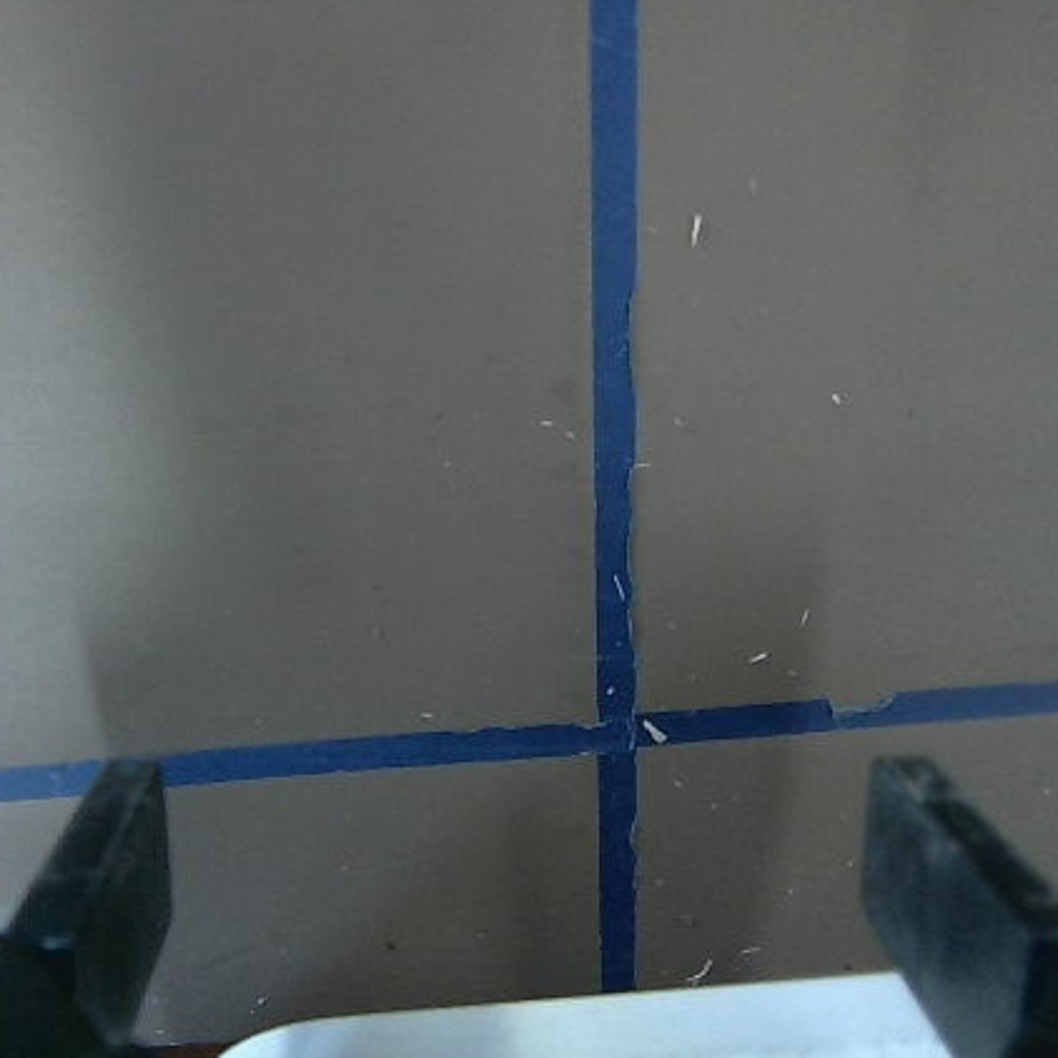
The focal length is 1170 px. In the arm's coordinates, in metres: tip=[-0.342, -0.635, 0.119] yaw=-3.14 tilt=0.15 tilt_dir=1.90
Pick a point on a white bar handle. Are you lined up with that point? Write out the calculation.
White bar handle: at (612, 1044)
Spot straight below the gripper: (465, 477)
Gap right in the picture ≈ 0.011 m
Gap up in the picture ≈ -0.025 m
Picture right, in the arm's axes = (cos(yaw), sin(yaw)) = (cos(-3.14), sin(-3.14)) = (-1.000, -0.002)
Picture up, in the arm's axes = (-sin(yaw), cos(yaw)) = (0.002, -1.000)
Move = gap right · picture right + gap up · picture up = 0.011 · (-1.000, -0.002) + (-0.025) · (0.002, -1.000) = (-0.011, 0.025) m
Goal = tip + move = (-0.342, -0.635) + (-0.011, 0.025) = (-0.353, -0.610) m
Length of the move = √((-0.011)² + 0.025²) = 0.027 m
Lined up (within 0.02 m)? 0.027 ≥ 0.02, so no
